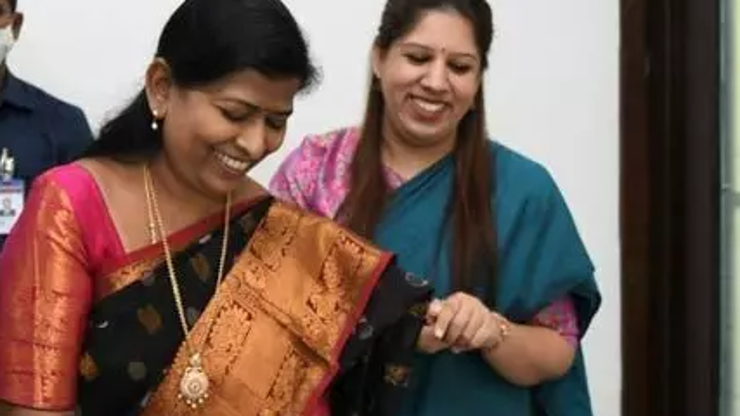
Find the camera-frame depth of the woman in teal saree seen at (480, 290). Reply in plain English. About 2.68 metres.
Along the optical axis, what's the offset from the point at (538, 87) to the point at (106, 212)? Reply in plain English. Approximately -1.50 metres.
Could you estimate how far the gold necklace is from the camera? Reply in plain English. Roughly 2.30 metres.
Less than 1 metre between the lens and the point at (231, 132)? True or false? false
